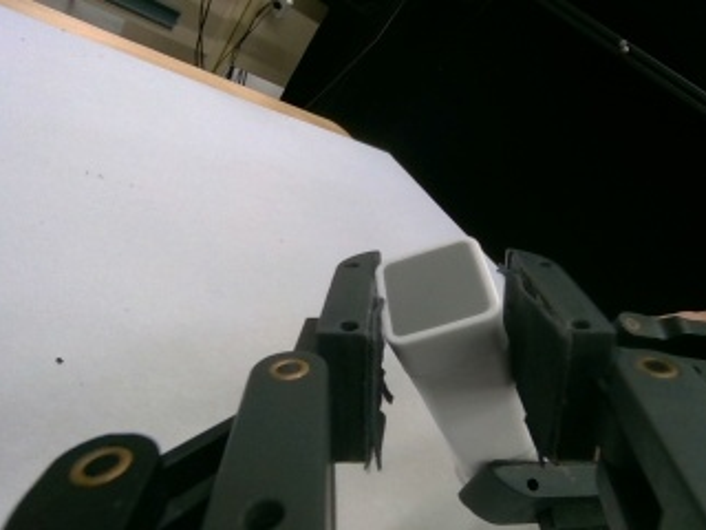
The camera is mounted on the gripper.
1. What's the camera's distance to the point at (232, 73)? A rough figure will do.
approximately 1.65m
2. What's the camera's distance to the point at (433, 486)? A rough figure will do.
approximately 0.21m
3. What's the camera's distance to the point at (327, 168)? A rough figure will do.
approximately 0.47m
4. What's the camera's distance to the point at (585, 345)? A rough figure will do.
approximately 0.07m
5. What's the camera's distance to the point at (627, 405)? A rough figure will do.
approximately 0.06m
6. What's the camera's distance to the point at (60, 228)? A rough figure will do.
approximately 0.21m
